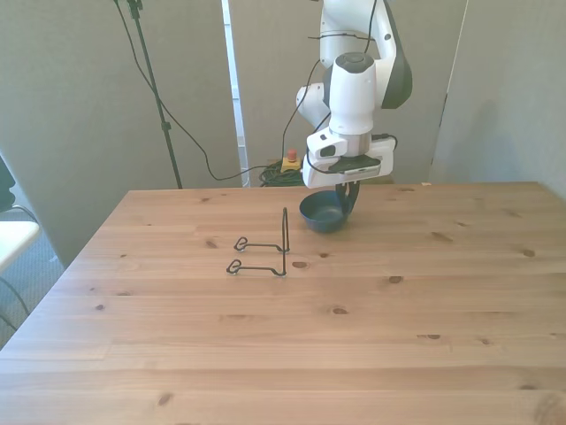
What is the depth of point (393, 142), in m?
0.734
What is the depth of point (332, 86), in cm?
63.4
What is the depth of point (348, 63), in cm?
60.4
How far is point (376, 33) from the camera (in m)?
0.752
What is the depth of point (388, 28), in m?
0.721
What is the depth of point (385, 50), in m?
0.722
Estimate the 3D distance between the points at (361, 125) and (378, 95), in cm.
9.1
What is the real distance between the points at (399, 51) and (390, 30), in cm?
5.6
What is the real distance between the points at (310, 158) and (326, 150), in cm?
4.3
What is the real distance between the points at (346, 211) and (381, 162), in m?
0.141
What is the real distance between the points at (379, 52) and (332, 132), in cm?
23.3
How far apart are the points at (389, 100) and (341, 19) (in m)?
0.237
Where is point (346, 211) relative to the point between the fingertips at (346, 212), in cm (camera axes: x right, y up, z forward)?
-0.3, 0.2, -1.6
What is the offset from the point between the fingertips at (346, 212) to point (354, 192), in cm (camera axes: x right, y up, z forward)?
1.0, 4.4, -4.5
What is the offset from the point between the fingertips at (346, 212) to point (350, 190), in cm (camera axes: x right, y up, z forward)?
0.1, 4.8, -5.1
